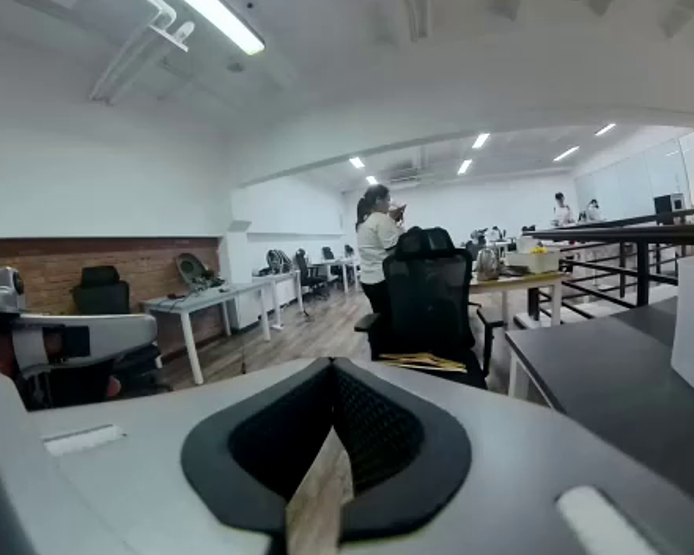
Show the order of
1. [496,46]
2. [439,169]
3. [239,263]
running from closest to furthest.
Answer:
[496,46], [239,263], [439,169]

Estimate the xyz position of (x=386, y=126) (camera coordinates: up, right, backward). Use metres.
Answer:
(1.675, 0.464, -2.320)

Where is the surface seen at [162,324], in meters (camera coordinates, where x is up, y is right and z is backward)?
(-0.613, -2.098, -2.334)

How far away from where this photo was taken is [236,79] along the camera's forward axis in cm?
211.4

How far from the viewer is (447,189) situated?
228.68 inches

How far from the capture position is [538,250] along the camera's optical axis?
4.781ft

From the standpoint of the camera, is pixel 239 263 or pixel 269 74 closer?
pixel 269 74

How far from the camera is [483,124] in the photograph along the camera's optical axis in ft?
6.665

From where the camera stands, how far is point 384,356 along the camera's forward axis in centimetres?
135.0

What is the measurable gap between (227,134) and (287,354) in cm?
321.9

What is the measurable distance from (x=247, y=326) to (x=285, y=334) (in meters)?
0.700

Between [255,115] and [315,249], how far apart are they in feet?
12.388

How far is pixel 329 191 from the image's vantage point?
6552 millimetres

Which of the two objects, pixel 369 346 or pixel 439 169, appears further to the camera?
pixel 439 169

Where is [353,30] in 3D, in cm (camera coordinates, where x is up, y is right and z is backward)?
(276.3, 11.4, -183.9)

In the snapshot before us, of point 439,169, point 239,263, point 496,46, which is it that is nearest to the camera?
point 496,46

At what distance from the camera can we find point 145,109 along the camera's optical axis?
5.778 ft

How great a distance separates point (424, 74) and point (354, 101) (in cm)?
87.7

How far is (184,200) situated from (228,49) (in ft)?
5.961

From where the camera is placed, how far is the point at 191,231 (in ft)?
8.463

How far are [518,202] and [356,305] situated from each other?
16.633 feet

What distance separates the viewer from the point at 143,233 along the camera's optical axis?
2008mm

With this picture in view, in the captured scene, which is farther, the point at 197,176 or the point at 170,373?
the point at 197,176
